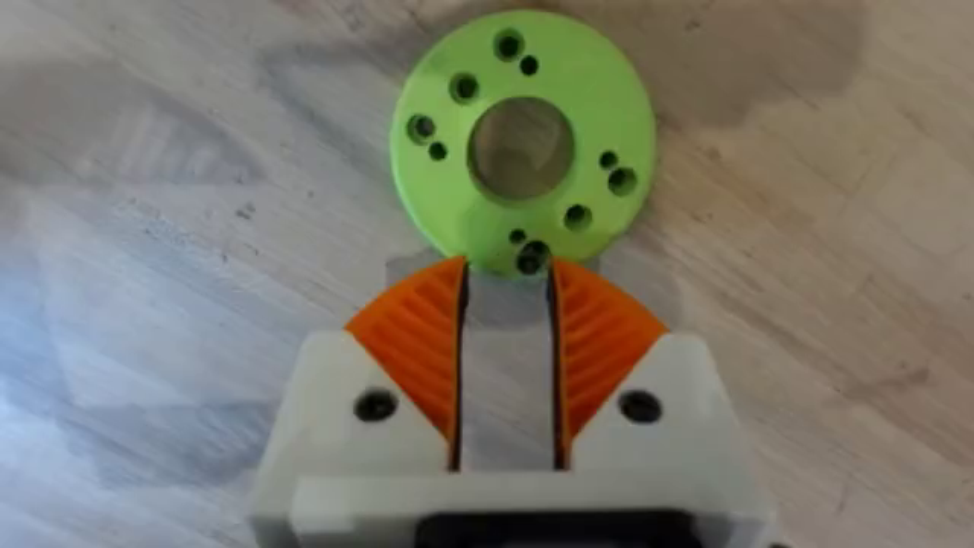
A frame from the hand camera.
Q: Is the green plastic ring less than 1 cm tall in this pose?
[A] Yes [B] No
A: B
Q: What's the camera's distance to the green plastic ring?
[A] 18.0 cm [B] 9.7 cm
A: A
